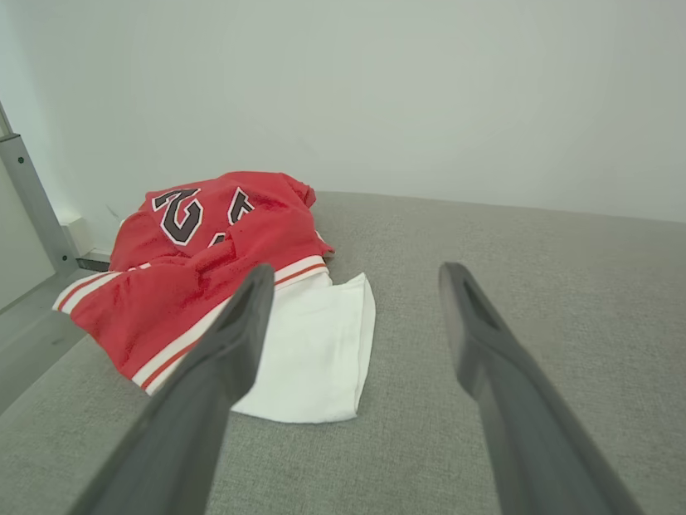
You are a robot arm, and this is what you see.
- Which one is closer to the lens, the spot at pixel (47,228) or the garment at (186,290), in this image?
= garment at (186,290)
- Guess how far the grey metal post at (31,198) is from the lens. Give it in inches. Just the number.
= 30.5
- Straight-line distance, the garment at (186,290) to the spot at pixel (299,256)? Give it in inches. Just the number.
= 3.7
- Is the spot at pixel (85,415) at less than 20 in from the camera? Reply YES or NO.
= YES
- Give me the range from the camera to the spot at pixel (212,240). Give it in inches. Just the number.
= 13.3
